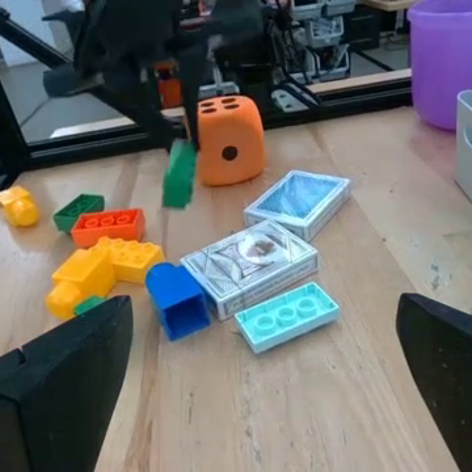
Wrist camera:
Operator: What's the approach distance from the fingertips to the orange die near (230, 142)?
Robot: 0.356m.
